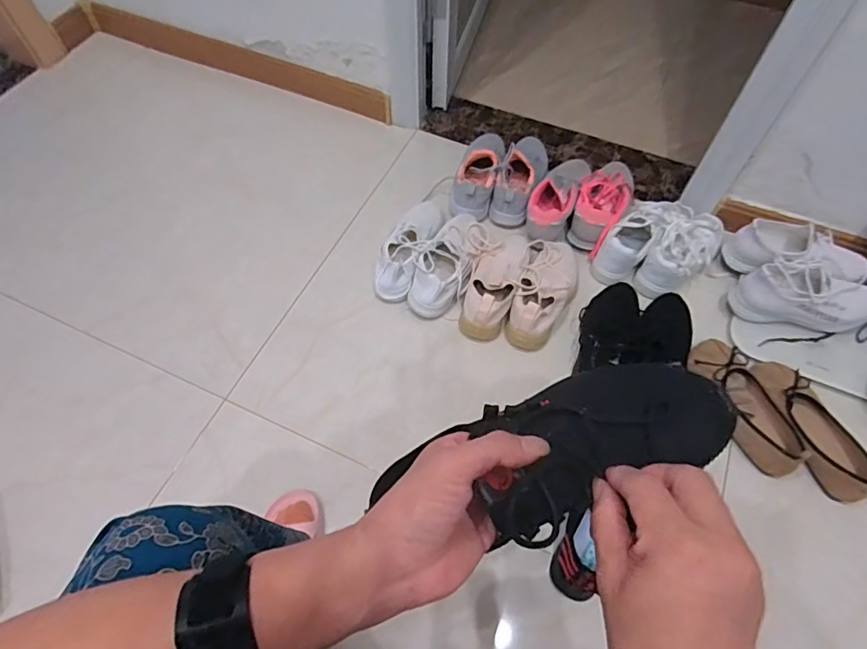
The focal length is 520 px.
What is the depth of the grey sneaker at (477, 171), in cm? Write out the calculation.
Edges: (490, 133), (466, 214)
True size across the view ≈ 18.2 cm
Apparent size = √((490 - 466)² + (214 - 133)²) = 84 px
Distance from the camera = focal length × true size / apparent size = 520 × 18.2 / 84 = 112.7 cm
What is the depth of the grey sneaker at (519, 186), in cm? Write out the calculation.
Edges: (536, 137), (497, 225)
True size across the view ≈ 20.5 cm
Apparent size = √((536 - 497)² + (225 - 137)²) = 96 px
Distance from the camera = focal length × true size / apparent size = 520 × 20.5 / 96 = 111.0 cm
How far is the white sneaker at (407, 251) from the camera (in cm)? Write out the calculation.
Edges: (431, 200), (380, 299)
True size across the view ≈ 22.0 cm
Apparent size = √((431 - 380)² + (299 - 200)²) = 111 px
Distance from the camera = focal length × true size / apparent size = 520 × 22.0 / 111 = 103.1 cm
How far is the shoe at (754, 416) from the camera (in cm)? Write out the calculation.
Edges: (699, 342), (791, 472)
True size across the view ≈ 26.6 cm
Apparent size = √((791 - 699)² + (472 - 342)²) = 159 px
Distance from the camera = focal length × true size / apparent size = 520 × 26.6 / 159 = 87.0 cm
